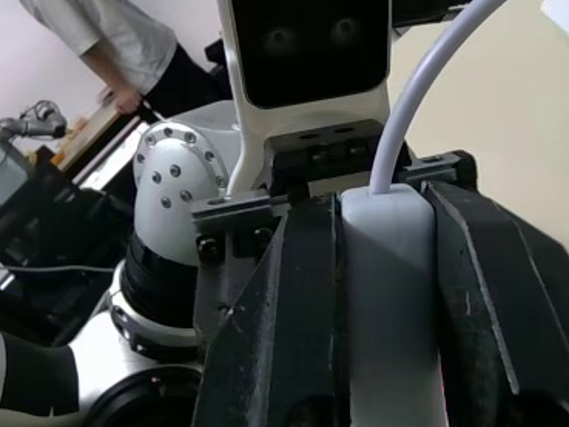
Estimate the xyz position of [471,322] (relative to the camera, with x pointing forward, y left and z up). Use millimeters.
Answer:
(70, -21, -12)

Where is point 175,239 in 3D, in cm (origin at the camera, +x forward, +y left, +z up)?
(27.7, 4.8, -1.1)

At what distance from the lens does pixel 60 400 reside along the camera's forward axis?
0.315 metres

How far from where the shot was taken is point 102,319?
1.104 feet

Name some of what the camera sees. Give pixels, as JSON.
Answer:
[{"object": "person", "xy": [51, 10]}]

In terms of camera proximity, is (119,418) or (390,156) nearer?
(390,156)

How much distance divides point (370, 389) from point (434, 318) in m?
0.014

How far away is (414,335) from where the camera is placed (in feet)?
0.285

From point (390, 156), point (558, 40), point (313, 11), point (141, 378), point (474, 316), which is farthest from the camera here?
point (558, 40)

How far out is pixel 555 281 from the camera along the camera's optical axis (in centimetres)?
6.6

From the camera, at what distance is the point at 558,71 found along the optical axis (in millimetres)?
404

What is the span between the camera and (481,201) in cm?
8.3

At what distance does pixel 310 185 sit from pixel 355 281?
77mm

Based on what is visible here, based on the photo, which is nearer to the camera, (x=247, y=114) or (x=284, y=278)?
(x=284, y=278)

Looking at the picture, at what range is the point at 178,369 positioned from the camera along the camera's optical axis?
317mm

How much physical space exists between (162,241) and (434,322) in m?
0.206

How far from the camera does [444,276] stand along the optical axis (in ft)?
0.271
